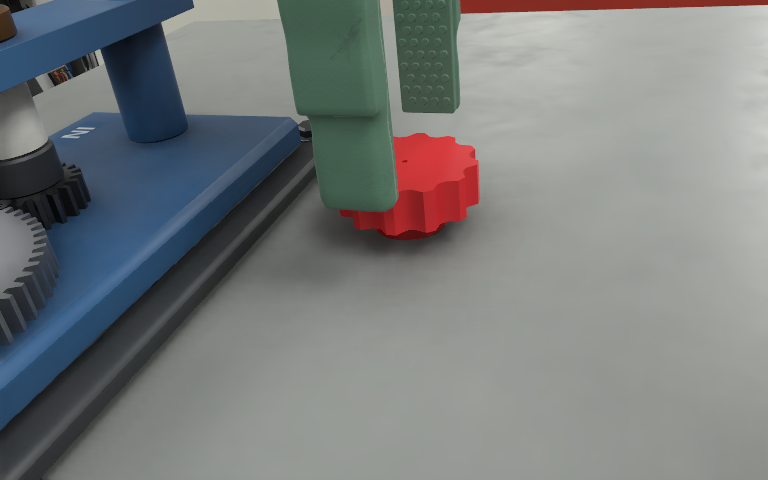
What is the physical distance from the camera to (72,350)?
167 millimetres

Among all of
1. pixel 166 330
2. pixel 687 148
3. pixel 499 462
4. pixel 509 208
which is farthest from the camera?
pixel 687 148

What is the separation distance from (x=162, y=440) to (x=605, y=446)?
0.326 ft

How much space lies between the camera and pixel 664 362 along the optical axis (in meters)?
0.16

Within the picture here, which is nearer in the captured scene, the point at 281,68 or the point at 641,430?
the point at 641,430

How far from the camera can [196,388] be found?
0.17m

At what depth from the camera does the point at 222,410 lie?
163 millimetres

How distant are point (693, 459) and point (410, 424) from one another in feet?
0.19

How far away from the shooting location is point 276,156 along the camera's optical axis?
25.8 centimetres

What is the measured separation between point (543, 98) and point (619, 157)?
7.4 centimetres

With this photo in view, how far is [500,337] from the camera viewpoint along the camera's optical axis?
0.576 feet

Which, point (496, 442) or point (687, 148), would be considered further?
point (687, 148)

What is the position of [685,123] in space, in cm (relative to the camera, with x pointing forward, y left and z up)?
(28.1, -12.6, 4.9)

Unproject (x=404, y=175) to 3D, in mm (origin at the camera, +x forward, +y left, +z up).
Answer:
(212, -6, 20)

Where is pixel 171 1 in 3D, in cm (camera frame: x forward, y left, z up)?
(24.3, 7.7, 8.6)

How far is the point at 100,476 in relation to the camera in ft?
0.49

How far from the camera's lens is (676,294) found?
184 millimetres

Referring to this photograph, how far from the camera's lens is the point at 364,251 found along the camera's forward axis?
219 mm

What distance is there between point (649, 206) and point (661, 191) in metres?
0.01

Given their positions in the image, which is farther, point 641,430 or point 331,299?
point 331,299

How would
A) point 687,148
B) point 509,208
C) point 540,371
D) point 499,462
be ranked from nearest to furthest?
point 499,462 < point 540,371 < point 509,208 < point 687,148

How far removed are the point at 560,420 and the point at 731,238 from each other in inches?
3.74

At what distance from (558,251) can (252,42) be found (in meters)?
0.34
